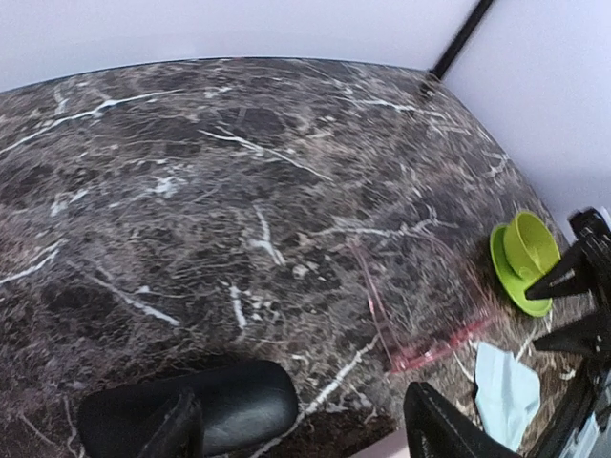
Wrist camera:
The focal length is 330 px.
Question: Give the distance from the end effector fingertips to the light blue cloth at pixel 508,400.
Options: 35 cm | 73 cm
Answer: 35 cm

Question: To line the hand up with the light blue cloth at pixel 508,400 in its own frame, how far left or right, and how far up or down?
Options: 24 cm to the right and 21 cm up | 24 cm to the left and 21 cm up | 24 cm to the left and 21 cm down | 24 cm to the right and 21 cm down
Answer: 24 cm to the right and 21 cm down

